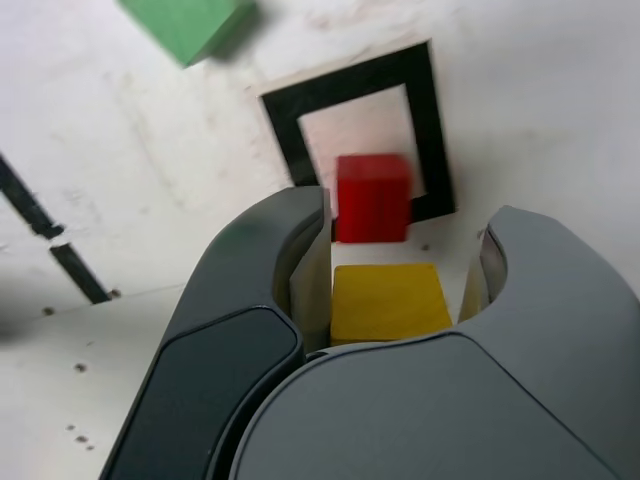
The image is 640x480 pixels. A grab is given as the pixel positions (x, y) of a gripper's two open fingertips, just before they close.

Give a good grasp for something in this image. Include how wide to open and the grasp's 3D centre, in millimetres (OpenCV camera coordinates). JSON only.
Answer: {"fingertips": [[318, 191], [420, 188]], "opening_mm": 61, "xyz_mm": [32, -31, 237]}

